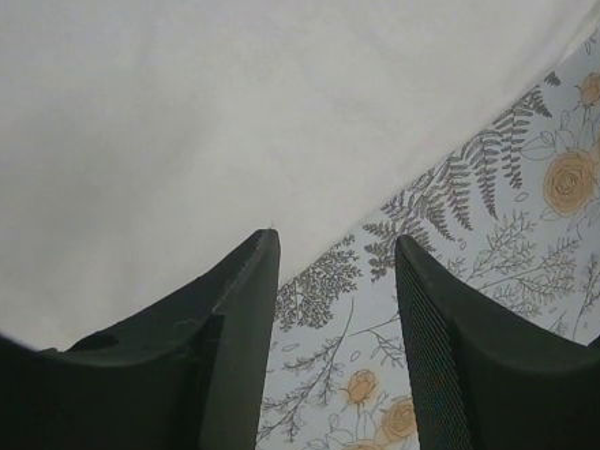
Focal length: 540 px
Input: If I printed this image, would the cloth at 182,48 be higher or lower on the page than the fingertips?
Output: Higher
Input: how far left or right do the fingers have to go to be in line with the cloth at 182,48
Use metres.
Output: Left: 0.066 m
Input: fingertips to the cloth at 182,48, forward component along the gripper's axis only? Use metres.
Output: Approximately 0.109 m
